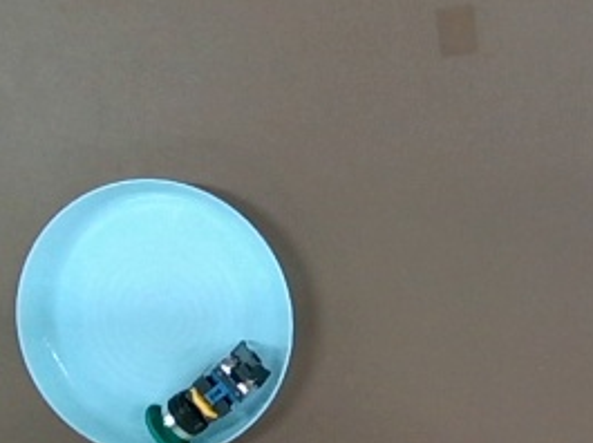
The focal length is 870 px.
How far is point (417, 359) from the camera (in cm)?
56.4
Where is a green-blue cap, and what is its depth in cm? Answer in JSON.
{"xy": [206, 394], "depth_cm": 54.1}
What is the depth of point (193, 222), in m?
0.57
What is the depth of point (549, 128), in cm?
53.7
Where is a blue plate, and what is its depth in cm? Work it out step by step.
Pixel: (113, 276)
Endpoints: (16, 319), (294, 319)
Size in the image = 294 - 16 = 278 px
True size ≈ 18.7 cm
Depth = focal length × true size / size in the image = 870 × 18.7 / 278 = 58.5 cm
